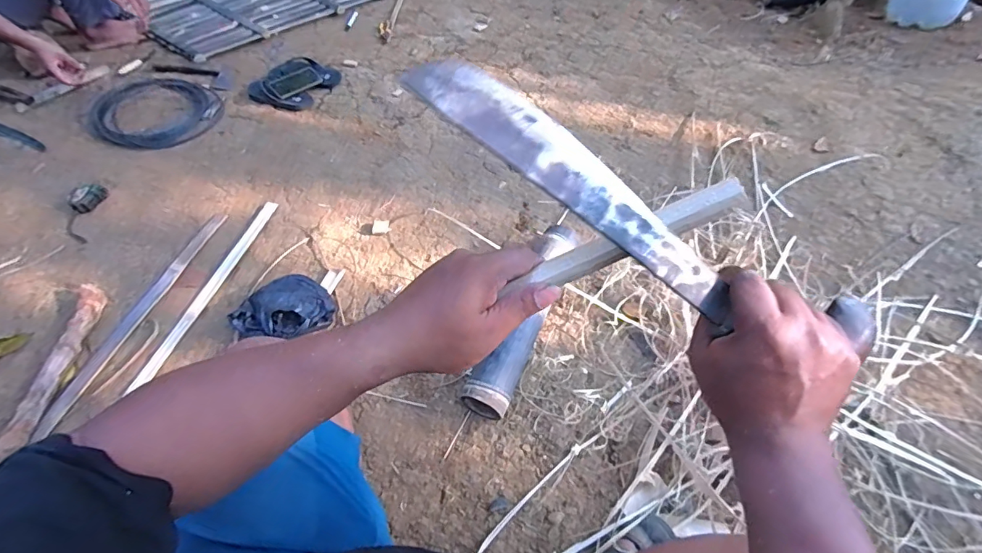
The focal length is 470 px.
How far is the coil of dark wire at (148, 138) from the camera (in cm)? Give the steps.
Edge pixels: (88, 113), (223, 113)
Real size ≈ 43.3 cm
Size in pixels = 223 - 88 = 135 px
Distance from the camera = focal length · real size / size in pixels = 470 · 43.3 / 135 = 150.7 cm
